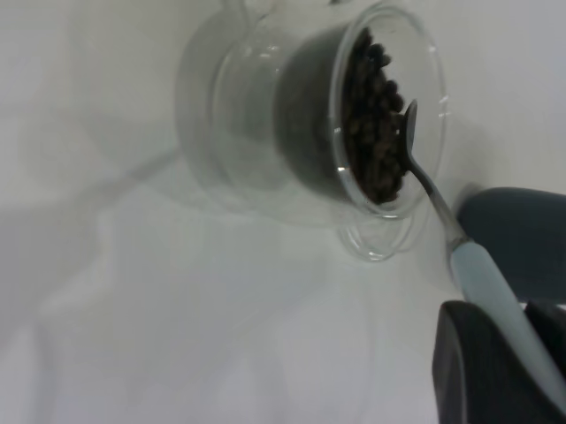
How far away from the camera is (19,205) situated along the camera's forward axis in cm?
20.0

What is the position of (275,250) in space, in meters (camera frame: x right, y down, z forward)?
(-0.008, 0.018, 0.303)

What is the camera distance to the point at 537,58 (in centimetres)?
56.9

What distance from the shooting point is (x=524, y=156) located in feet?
1.845

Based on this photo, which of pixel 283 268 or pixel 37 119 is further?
pixel 283 268

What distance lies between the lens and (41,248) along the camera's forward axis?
20.8 cm

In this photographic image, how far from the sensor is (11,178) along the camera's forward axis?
198 mm

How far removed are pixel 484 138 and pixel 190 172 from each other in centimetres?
32.5

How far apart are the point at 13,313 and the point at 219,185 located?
0.356 ft

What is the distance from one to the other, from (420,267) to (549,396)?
32.9cm

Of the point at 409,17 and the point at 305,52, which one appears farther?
the point at 409,17

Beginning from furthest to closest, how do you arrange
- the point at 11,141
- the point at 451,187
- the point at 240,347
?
the point at 451,187 → the point at 240,347 → the point at 11,141

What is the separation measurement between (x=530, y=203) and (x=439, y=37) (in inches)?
5.65

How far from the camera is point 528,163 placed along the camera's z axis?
22.44 inches

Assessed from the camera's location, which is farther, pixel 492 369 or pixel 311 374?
pixel 311 374

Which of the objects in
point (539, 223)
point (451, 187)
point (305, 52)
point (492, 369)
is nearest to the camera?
point (492, 369)

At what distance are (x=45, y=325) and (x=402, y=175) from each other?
0.537ft

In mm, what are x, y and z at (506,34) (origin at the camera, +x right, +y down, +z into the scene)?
(201, -170, 507)

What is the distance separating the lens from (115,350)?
0.235 m

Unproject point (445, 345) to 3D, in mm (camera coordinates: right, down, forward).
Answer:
(32, 26, 111)

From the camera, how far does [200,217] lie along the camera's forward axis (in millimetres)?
262

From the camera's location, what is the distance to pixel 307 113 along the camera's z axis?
8.39 inches

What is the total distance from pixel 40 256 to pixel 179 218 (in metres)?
0.065
